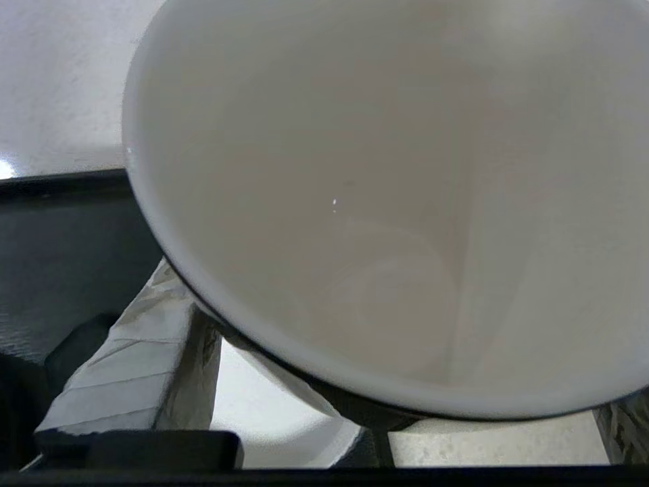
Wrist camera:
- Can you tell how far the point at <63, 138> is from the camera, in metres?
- 0.273 metres
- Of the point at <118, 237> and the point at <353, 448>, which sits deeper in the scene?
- the point at <118, 237>
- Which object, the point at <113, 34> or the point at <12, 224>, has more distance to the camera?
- the point at <113, 34>
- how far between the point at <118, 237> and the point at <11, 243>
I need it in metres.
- 0.054 metres
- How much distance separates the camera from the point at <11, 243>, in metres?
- 0.248 metres
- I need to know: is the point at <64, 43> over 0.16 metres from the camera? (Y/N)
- Y
